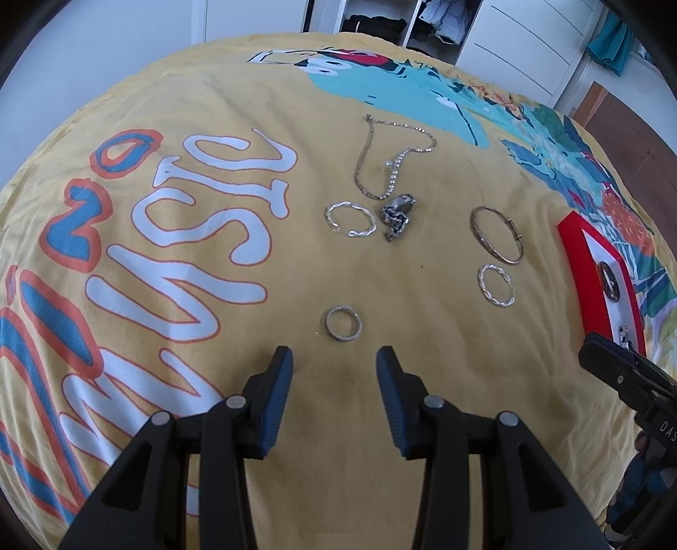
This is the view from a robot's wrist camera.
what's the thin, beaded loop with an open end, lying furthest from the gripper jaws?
A silver-coloured chain or necklace
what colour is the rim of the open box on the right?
The box's rim is red.
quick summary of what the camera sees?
Several pieces of silver-coloured jewellery and an open box lie on a printed fabric-covered surface, with black gripper jaws in the foreground and white furniture behind.
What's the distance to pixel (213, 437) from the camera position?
5.9 centimeters
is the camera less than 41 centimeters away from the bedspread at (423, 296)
yes
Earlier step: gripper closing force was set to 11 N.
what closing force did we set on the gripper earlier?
The gripper closing force was set to 11 N.
